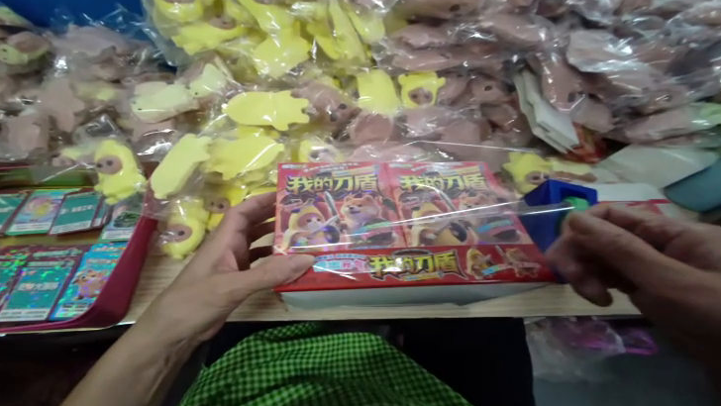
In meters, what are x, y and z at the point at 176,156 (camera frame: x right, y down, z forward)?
(-0.220, -0.074, 0.340)

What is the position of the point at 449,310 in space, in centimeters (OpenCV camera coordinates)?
(9.6, 16.0, 37.7)

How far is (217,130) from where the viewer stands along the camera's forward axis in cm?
40.8

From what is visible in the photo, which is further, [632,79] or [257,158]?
[632,79]

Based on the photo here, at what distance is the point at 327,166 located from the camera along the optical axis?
0.296 m

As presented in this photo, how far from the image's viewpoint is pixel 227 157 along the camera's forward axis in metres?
0.369

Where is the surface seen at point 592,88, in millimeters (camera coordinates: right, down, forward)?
(335, -227, 511)

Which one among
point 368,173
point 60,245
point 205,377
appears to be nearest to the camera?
point 368,173

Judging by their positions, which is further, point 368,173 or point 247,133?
point 247,133

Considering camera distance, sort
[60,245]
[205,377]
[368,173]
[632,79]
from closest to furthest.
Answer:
[368,173], [60,245], [205,377], [632,79]

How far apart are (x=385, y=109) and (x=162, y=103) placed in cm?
31.1

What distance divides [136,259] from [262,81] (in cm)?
32.6

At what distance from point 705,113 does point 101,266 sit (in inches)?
33.11

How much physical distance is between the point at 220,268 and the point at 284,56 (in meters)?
0.368

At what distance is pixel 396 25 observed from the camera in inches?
18.86

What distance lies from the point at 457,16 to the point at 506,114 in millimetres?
210

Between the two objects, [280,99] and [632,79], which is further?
[632,79]

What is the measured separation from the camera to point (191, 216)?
37.2 centimetres

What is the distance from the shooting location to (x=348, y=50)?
404mm

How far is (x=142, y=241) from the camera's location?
12.99 inches

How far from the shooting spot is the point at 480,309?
0.387 m

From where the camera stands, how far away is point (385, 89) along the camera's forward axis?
1.540ft

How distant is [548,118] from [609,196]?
204 mm
